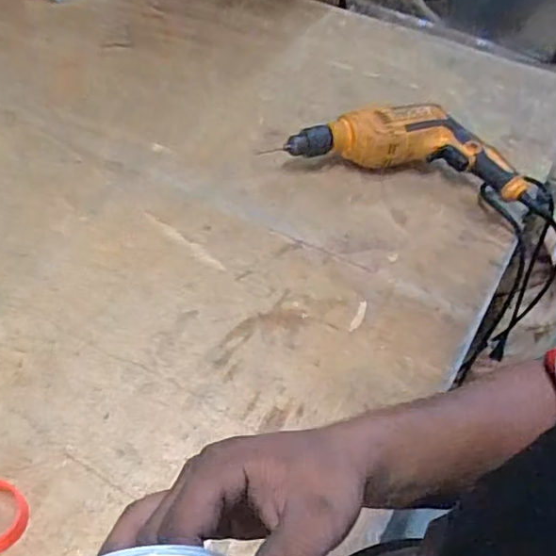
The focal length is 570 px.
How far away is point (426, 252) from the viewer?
81.2 cm

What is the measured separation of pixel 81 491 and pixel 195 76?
0.76 meters

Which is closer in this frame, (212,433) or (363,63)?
(212,433)

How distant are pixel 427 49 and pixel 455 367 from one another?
70.1cm

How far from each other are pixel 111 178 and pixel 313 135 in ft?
0.97

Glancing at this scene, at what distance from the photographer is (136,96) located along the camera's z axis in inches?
38.38

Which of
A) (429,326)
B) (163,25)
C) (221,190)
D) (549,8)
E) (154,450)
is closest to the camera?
(154,450)

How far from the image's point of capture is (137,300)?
698mm

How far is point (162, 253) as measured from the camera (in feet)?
2.47

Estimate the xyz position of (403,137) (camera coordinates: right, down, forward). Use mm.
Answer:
(170, -192, 863)

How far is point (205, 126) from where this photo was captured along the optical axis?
957 millimetres

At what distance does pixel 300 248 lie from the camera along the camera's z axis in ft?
2.56

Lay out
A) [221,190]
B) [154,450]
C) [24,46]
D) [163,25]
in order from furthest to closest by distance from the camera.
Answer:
[163,25], [24,46], [221,190], [154,450]

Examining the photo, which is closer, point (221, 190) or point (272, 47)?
point (221, 190)

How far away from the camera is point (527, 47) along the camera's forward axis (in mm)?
1596

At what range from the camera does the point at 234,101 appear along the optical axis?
3.329 ft

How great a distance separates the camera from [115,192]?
813 millimetres

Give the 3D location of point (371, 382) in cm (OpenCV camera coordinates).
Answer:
(10.5, 12.0, 65.8)

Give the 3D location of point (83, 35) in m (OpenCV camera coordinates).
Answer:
(-0.351, -0.430, 1.048)

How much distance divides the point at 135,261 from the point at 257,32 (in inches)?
24.35

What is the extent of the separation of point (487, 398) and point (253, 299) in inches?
14.98

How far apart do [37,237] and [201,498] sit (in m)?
0.59

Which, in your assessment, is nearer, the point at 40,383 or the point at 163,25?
the point at 40,383
